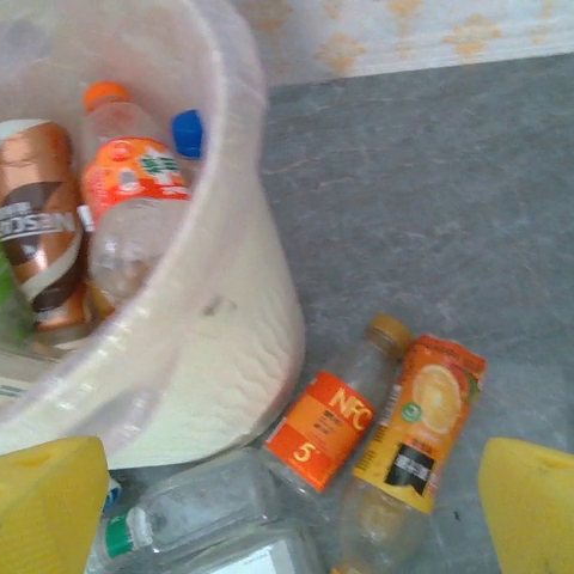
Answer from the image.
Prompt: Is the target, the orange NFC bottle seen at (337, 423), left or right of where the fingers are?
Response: right

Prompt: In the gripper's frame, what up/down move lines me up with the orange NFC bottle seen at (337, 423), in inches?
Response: down 7.1 in

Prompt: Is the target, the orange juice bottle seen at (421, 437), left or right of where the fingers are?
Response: right

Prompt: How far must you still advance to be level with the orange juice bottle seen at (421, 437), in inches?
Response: 7.4 in

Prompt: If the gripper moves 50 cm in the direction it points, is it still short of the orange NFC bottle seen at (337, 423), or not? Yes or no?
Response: no

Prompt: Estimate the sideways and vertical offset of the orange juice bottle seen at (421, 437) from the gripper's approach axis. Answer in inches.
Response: right 3.7 in, down 7.0 in

